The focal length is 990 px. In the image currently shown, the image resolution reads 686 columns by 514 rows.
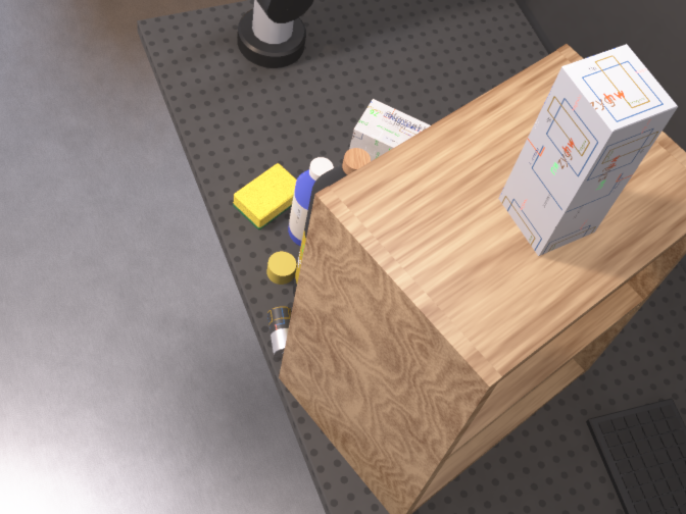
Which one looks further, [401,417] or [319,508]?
[319,508]

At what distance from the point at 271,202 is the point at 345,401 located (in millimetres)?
367

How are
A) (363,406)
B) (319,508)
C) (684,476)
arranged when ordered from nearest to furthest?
(363,406)
(684,476)
(319,508)

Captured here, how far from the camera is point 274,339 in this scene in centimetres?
130.0

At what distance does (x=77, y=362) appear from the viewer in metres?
1.991

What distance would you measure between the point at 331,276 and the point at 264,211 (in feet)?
1.349

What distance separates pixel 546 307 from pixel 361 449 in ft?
1.232

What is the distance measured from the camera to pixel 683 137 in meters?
1.450

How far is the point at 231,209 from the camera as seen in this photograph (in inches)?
56.05

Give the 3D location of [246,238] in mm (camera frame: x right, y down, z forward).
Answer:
(-136, -27, 1403)

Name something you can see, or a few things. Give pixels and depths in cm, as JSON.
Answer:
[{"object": "battery", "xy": [279, 328], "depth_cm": 130.1}, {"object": "box", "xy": [585, 147], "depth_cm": 80.8}, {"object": "sponge", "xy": [265, 196], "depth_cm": 140.7}, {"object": "cylinder", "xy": [281, 267], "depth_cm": 135.8}]

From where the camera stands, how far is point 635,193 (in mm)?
989

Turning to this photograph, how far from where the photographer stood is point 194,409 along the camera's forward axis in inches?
77.72

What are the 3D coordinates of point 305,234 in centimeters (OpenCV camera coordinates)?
(-4.6, -2.8, 122.9)

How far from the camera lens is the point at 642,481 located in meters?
1.276

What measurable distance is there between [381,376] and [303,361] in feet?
0.604

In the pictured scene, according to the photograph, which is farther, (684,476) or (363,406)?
(684,476)

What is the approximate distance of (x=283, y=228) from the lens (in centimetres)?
141.9
